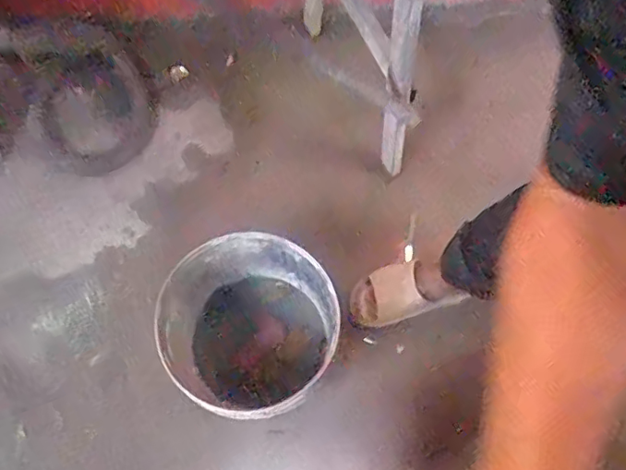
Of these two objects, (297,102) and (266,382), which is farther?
(297,102)

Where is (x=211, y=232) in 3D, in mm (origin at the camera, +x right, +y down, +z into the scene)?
(-290, -7, 1649)

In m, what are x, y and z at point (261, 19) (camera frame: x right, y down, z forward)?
(-0.105, -0.441, 1.198)

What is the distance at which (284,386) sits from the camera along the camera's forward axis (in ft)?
3.942

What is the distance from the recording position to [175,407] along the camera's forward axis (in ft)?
4.030

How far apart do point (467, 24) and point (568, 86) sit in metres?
1.041

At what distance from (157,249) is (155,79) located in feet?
1.503

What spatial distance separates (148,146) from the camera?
4.233 ft

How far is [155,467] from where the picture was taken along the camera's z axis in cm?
119.7

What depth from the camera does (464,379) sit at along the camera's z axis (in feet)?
3.887

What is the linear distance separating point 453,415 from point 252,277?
1.642 ft

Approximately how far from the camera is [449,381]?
1.188m

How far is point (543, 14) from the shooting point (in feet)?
4.250

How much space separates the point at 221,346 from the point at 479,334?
1.764 ft

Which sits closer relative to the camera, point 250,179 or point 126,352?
point 126,352

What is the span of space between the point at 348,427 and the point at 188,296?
16.93 inches

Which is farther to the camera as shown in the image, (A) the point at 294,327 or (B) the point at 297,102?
(B) the point at 297,102

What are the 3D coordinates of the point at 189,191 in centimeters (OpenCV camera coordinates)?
(-31.6, -11.0, 147.8)

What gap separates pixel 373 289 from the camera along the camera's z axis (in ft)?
4.031

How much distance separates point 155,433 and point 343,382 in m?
0.420

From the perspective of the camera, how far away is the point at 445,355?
120.5 cm
